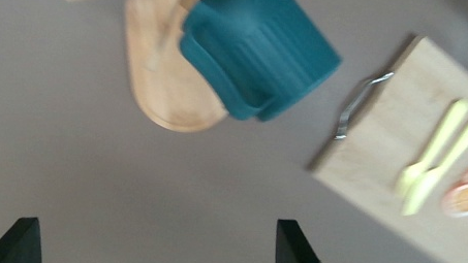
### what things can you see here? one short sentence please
there's a teal container, a rounded tan board, a beige tray-like thing with a metal handle, two pale green utensil-like things, a pinkish item at the edge and two dark gripper tips.

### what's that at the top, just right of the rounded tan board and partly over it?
a teal container

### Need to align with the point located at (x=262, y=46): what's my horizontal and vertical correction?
Right by 5.8 cm; up by 8.2 cm

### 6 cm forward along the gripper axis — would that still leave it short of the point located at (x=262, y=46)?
Yes

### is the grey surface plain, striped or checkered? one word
plain

